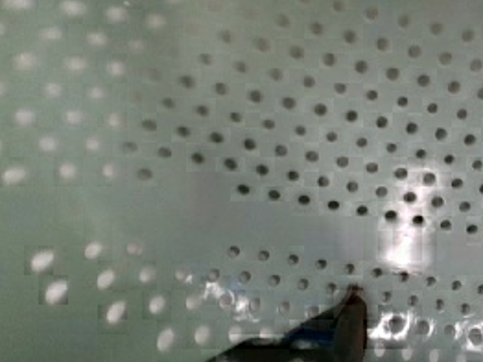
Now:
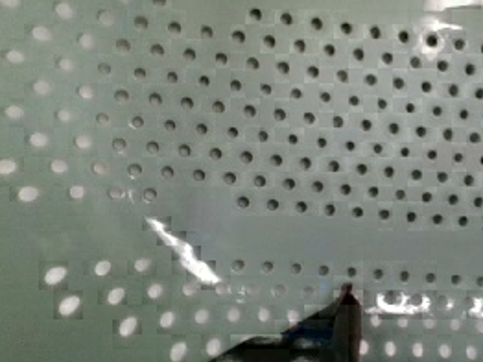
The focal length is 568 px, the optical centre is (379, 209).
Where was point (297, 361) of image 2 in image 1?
on the gripper
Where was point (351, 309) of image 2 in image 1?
on the gripper
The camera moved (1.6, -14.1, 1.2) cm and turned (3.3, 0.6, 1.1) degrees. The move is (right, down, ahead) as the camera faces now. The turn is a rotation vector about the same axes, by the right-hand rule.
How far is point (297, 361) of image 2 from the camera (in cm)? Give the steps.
Match in image 1: it moves with the camera, so can't triangulate
Depth ≈ 11.4 cm
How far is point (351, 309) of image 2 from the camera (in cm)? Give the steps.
Match in image 1: it moves with the camera, so can't triangulate
Depth ≈ 15.2 cm
